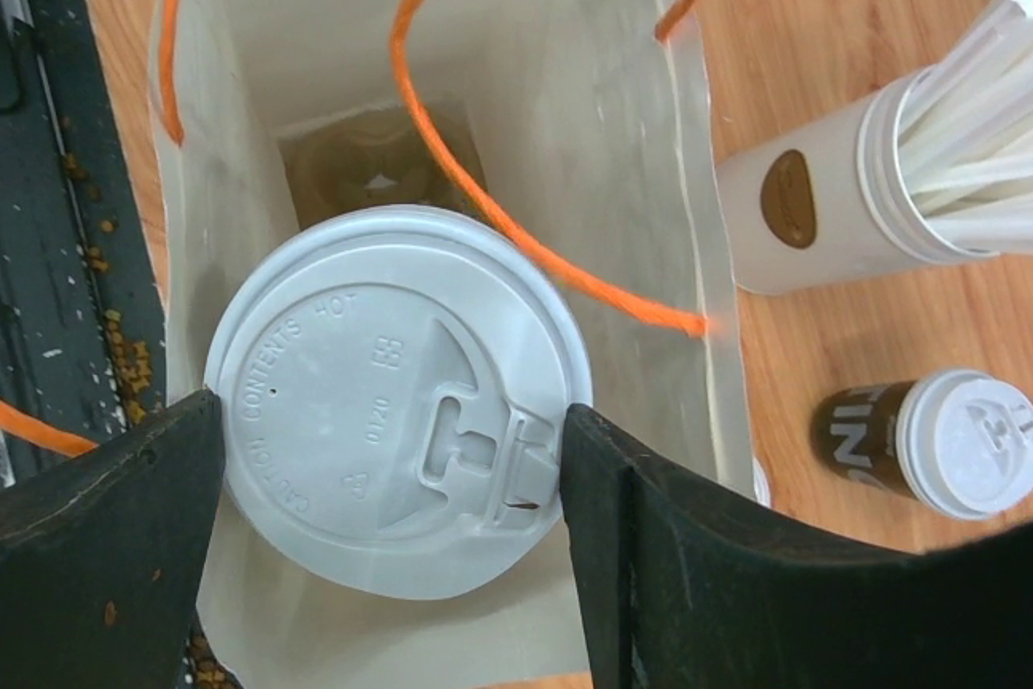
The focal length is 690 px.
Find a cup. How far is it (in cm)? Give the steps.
Pixel: (933, 439)
Endpoints: (910, 496), (957, 369)
Span in pixels = sqrt((957 - 910)^2 + (496 - 369)^2) = 135 px
True span: about 8.1 cm
Distance from the camera = focal length * true span / span in pixels = 690 * 8.1 / 135 = 41.4 cm
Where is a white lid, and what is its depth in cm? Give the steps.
Pixel: (397, 375)
Endpoints: (343, 584), (444, 212)
Span in pixels = sqrt((444 - 343)^2 + (584 - 212)^2) = 385 px
True span: about 8.3 cm
Distance from the camera = focal length * true span / span in pixels = 690 * 8.3 / 385 = 14.9 cm
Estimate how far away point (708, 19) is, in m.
0.501
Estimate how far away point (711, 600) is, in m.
0.069
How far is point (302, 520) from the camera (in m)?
0.148
